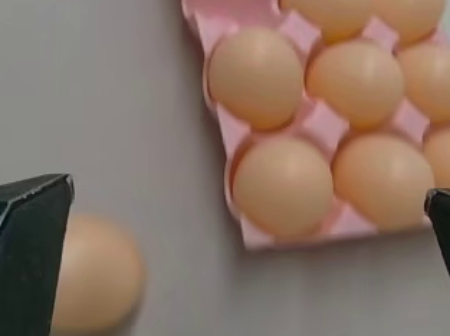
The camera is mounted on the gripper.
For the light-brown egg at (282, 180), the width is 4 cm.
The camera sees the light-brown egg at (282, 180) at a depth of 21 cm.
